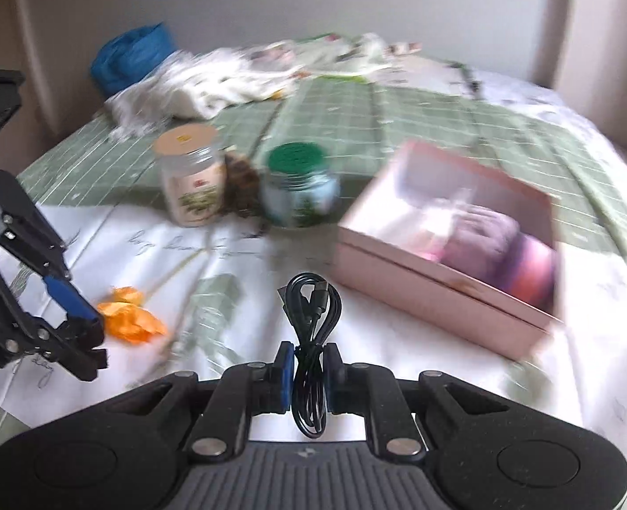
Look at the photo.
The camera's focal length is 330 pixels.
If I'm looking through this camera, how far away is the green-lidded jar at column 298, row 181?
12 in
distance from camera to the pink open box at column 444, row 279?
9 in
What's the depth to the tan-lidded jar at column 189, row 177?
13 in
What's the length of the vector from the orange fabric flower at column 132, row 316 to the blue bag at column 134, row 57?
52 in
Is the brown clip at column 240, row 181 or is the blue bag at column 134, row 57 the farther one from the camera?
the blue bag
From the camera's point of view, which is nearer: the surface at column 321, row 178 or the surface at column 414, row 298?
the surface at column 414, row 298
